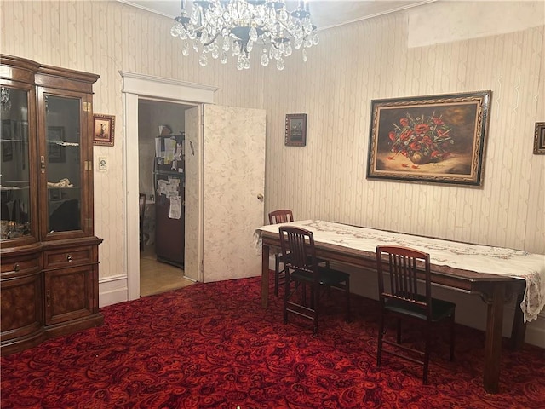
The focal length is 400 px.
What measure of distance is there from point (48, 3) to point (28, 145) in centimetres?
136

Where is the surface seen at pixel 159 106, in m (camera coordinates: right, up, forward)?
(-1.73, 1.51, 6.12)

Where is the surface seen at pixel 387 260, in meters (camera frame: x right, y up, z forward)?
(0.85, -0.41, 2.95)

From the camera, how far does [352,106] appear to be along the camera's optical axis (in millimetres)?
4367

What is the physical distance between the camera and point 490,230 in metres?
3.50

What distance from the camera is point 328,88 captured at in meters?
4.59

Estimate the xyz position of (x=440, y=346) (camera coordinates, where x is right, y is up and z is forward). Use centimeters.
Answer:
(136, -115, 323)

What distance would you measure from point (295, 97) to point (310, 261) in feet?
7.53

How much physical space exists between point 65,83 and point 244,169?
225cm

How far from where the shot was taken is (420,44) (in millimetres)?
3814

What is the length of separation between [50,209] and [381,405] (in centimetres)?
282

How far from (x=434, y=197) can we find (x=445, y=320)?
1257 mm

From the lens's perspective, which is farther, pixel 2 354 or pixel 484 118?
pixel 484 118

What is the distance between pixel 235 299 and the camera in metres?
4.23

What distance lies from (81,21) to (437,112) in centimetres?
340

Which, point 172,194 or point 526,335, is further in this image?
point 172,194

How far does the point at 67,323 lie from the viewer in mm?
3291

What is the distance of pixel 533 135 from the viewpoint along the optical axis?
324cm

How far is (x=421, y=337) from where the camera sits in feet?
11.0

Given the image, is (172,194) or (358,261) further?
(172,194)

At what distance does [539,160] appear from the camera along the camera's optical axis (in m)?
3.22

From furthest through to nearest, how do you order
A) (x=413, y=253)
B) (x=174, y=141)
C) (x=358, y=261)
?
(x=174, y=141) → (x=358, y=261) → (x=413, y=253)

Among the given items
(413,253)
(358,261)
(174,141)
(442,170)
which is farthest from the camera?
(174,141)
